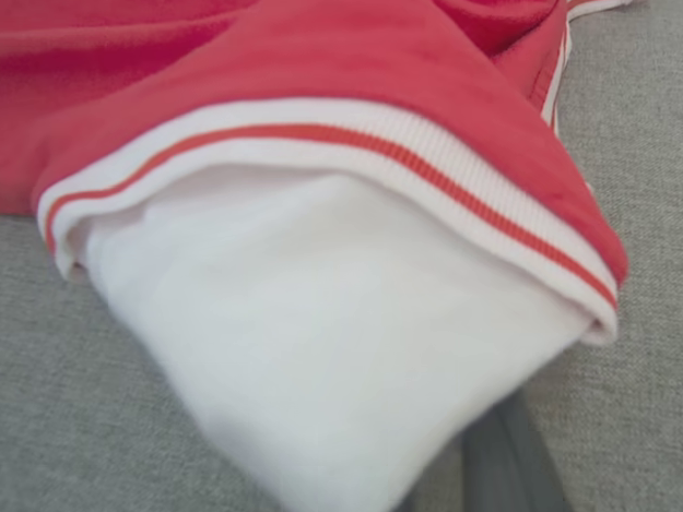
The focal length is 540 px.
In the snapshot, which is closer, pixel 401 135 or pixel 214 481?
pixel 401 135

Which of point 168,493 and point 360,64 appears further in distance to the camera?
point 168,493

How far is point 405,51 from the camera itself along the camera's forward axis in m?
0.101

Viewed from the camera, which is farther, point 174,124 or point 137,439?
point 137,439

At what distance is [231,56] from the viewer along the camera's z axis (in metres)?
0.111

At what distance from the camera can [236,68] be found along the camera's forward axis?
105 millimetres

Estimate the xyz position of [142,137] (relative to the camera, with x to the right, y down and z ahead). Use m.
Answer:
(-0.035, -0.022, 0.107)

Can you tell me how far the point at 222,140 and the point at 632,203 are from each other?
0.113 m

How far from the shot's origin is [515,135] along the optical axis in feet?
0.295

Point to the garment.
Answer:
(196,34)

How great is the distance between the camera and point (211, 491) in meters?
0.120

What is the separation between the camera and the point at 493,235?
0.260 ft

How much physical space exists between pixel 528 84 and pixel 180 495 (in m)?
0.132

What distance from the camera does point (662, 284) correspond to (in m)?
0.123

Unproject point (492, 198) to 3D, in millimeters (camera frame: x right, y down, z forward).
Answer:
(24, -9, 83)

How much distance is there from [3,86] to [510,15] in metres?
0.152

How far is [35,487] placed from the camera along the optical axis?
130 millimetres

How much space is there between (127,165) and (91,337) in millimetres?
61
